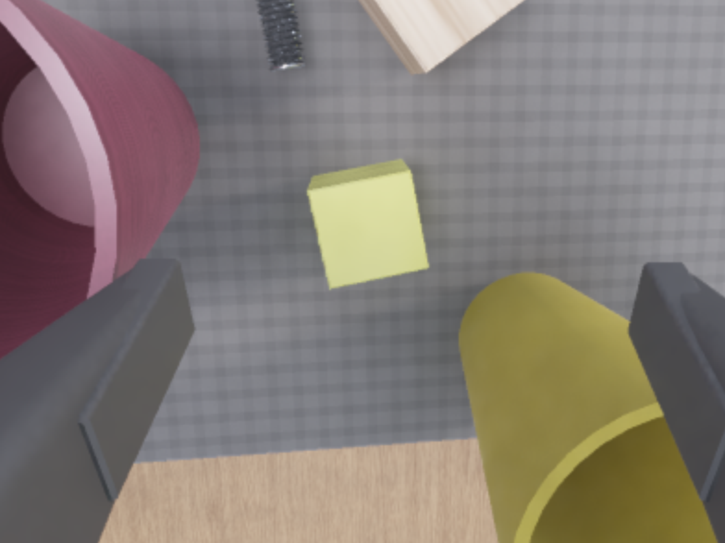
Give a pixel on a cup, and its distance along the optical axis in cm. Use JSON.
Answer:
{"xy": [616, 510], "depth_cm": 17.5}

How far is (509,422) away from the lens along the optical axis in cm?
14.3

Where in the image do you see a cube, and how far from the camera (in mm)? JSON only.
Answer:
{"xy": [367, 222], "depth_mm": 184}

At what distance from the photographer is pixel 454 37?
0.521 ft

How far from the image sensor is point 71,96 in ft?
0.301

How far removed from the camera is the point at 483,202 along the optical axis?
0.214 meters

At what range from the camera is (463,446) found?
1.184 meters

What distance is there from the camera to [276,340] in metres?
0.227

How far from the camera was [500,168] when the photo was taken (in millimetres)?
210
